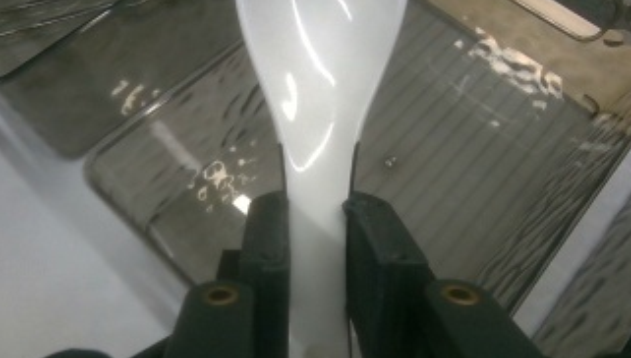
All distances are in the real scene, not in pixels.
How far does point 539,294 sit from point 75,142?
266mm

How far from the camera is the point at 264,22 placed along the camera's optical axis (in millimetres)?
90

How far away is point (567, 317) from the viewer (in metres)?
0.23

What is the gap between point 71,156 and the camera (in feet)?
0.78

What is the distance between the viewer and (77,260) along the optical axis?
0.22 metres

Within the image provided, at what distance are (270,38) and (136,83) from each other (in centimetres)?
17.4

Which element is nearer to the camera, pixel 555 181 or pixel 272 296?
pixel 272 296

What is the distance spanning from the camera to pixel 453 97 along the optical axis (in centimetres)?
28.2

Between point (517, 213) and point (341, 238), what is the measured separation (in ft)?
0.64

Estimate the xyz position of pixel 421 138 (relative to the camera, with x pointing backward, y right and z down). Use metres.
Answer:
(-0.266, 0.063, -0.024)

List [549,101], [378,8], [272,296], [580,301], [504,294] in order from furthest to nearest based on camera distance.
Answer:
[549,101], [580,301], [504,294], [378,8], [272,296]

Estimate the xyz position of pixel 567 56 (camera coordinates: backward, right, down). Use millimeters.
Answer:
(-280, 154, -76)

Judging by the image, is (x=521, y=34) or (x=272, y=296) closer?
(x=272, y=296)

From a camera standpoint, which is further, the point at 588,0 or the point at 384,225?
the point at 588,0

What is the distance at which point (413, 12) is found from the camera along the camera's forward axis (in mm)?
309

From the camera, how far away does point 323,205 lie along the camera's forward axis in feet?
0.28

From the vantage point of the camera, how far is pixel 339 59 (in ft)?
0.30

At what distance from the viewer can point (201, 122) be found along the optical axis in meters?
0.21

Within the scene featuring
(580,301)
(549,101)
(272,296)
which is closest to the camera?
(272,296)

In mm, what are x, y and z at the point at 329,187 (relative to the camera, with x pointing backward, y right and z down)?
(-87, 3, 2)

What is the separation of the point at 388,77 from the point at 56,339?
0.796ft

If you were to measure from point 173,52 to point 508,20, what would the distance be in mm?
212

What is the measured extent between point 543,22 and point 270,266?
27.6 cm
